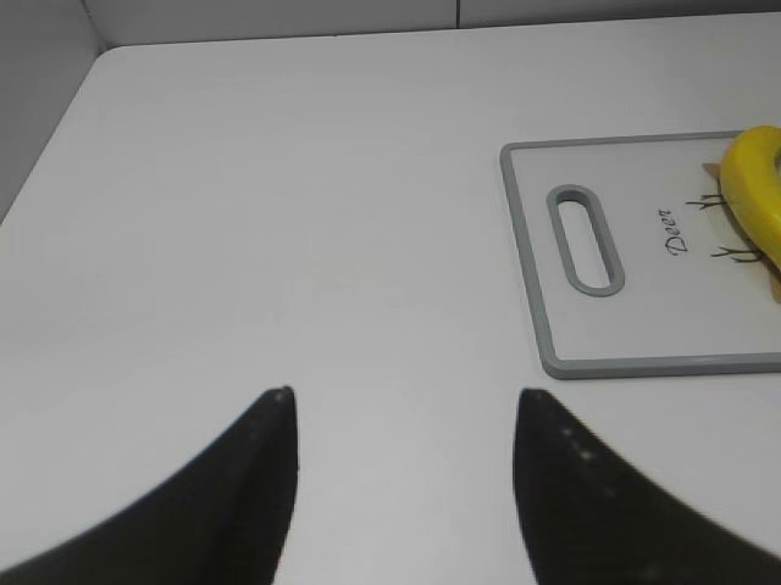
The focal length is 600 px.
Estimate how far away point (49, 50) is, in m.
0.567
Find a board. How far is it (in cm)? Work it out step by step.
Pixel: (646, 317)
Endpoints: (520, 263), (757, 251)
Apparent span = √((757 - 520)² + (263 - 251)²) = 237 px
True span ≈ 16.5 cm
Depth = focal length · true span / apparent span = 600 · 16.5 / 237 = 41.8 cm
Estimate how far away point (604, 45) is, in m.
0.617
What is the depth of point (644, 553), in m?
0.066
